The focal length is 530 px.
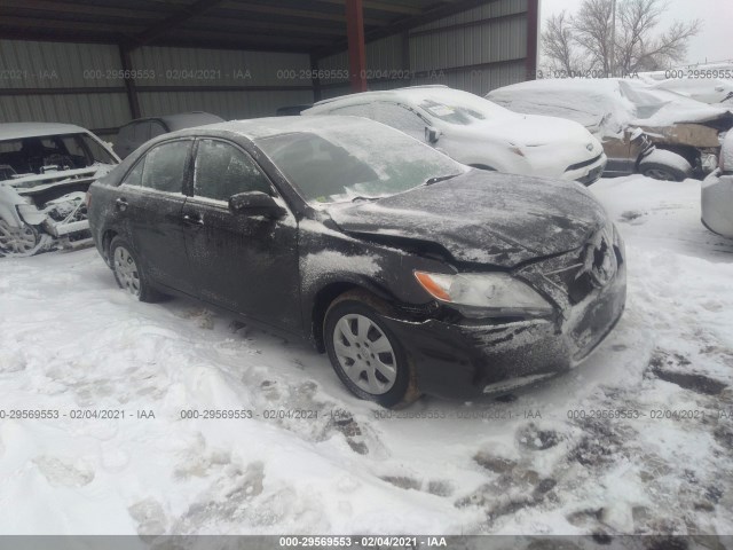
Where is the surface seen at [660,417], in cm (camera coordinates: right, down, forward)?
(150, 73, 270)

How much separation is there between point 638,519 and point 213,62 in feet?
53.9

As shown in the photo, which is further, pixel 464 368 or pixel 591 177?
pixel 591 177

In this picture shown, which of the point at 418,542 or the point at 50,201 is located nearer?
the point at 418,542

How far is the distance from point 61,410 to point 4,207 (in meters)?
4.46

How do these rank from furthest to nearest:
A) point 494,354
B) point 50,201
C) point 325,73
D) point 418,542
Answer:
1. point 325,73
2. point 50,201
3. point 494,354
4. point 418,542

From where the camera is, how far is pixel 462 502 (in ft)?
7.52

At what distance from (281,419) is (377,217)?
49.2 inches

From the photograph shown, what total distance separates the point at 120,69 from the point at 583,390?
48.2 ft

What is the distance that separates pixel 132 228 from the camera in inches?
175

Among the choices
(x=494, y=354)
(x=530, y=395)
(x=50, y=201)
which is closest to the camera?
(x=494, y=354)

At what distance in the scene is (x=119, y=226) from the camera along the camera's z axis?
15.0 feet

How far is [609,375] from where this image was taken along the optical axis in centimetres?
309

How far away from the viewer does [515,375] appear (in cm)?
257

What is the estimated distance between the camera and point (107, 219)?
4727mm

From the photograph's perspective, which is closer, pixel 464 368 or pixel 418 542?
pixel 418 542

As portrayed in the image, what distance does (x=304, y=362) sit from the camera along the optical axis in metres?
3.56

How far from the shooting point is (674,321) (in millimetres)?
3602

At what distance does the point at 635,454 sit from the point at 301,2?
12.4m

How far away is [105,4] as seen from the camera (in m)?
10.8

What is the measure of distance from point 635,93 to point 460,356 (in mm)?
8272

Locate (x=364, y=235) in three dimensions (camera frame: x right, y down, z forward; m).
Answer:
(-0.01, -0.21, 2.86)

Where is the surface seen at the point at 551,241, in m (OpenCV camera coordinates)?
(0.96, -0.18, 2.77)
